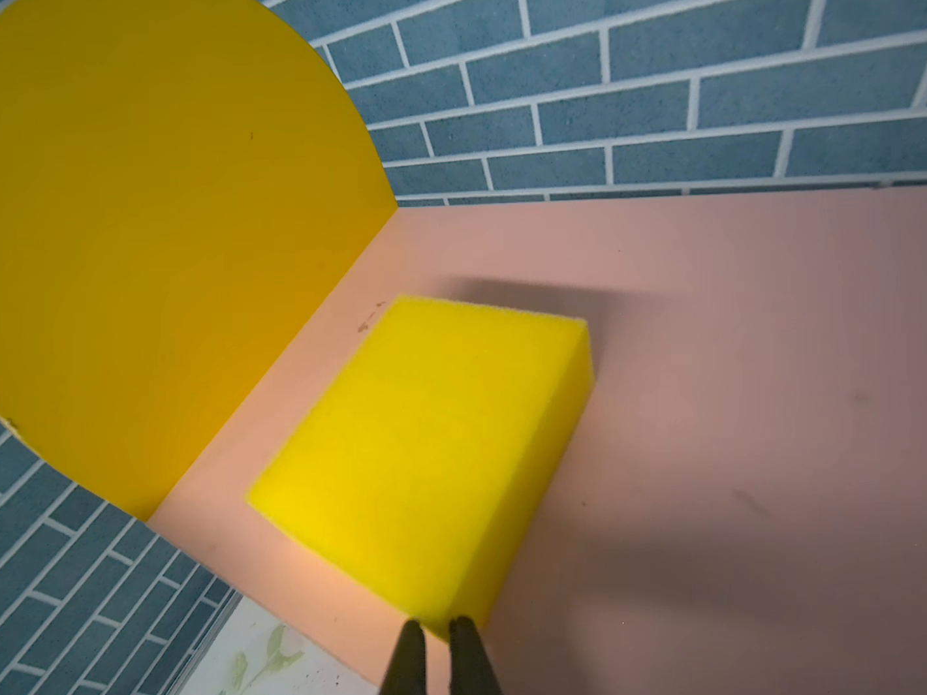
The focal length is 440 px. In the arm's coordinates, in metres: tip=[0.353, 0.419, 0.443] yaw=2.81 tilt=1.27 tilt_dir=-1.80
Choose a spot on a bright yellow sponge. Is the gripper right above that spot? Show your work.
Bright yellow sponge: at (409, 474)
Going straight down, the gripper lands at: (426, 641)
Offset right in the image ≈ 0.000 m
Offset up in the image ≈ 0.034 m
Image right, in the arm's axes = (cos(yaw), sin(yaw)) = (cos(2.81), sin(2.81)) = (-0.946, 0.326)
Image up, in the arm's axes = (-sin(yaw), cos(yaw)) = (-0.326, -0.946)
Move = offset right · image right + offset up · image up = 0.000 · (-0.946, 0.326) + 0.034 · (-0.326, -0.946) = (-0.011, -0.032) m
Goal = tip + move = (0.353, 0.419) + (-0.011, -0.032) = (0.342, 0.387) m
Length of the move = √((-0.011)² + (-0.032)²) = 0.034 m
Lined up (within 0.02 m)? 0.034 ≥ 0.02, so no
